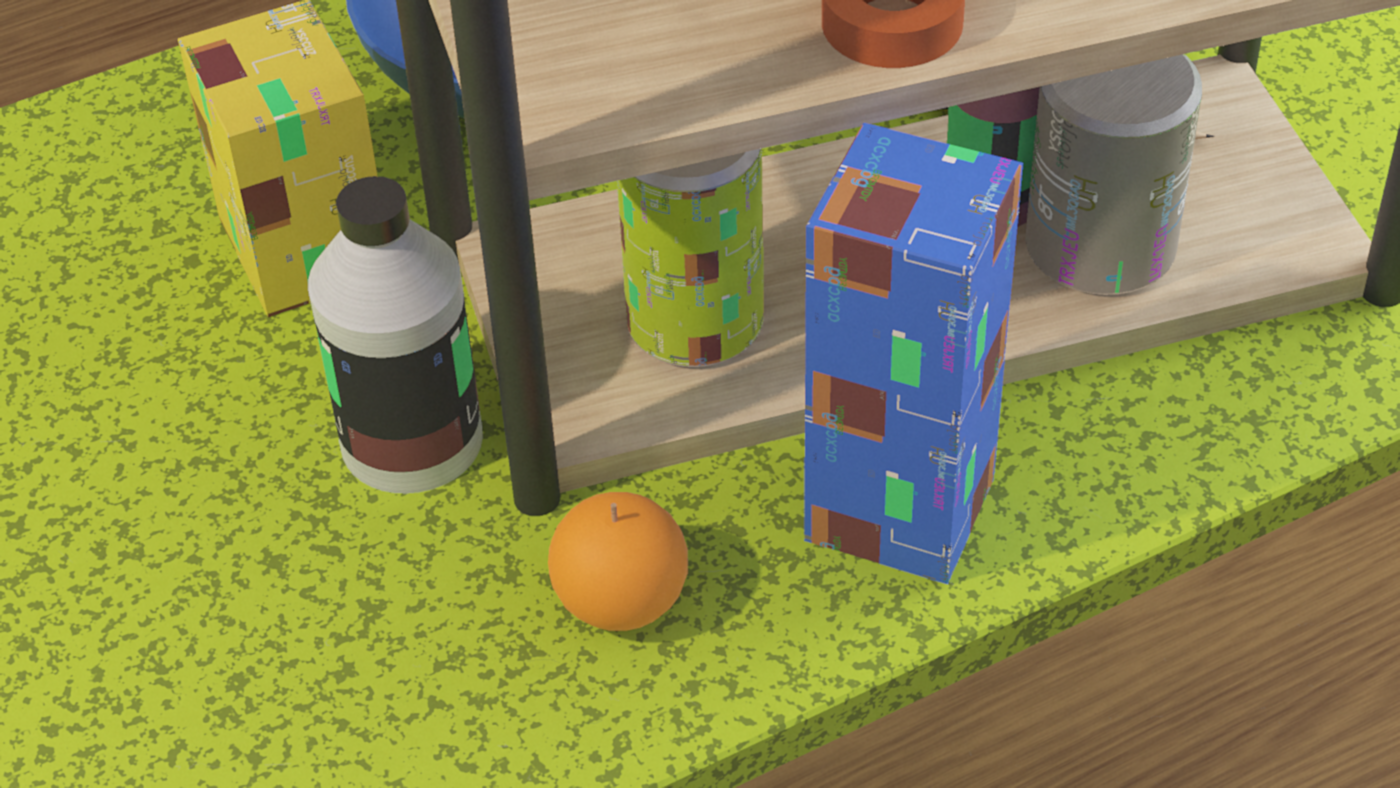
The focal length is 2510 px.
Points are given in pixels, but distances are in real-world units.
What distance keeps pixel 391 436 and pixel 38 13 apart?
1795mm

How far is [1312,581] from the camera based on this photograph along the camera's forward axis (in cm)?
220.1

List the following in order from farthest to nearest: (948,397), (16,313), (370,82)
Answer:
(370,82) → (16,313) → (948,397)

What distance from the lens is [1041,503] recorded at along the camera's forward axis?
1.15m

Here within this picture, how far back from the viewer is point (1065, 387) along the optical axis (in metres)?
1.20

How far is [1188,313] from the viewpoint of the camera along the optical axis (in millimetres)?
1208

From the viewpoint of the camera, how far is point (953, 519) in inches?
42.95

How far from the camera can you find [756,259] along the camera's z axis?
1.16 metres

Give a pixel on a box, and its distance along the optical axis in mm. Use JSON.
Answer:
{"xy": [277, 141], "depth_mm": 1171}

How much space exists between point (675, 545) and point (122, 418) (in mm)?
296

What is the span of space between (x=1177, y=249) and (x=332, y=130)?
0.41 metres

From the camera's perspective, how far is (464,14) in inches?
36.96

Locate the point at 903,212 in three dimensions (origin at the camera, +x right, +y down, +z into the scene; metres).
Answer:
(0.081, -0.072, 0.997)

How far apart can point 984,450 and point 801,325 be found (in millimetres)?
134

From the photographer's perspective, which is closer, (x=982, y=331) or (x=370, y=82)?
(x=982, y=331)

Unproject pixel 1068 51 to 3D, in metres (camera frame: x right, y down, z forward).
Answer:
(0.155, -0.144, 1.056)

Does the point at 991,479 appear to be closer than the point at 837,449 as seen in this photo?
No

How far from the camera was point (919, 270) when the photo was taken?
98.7cm
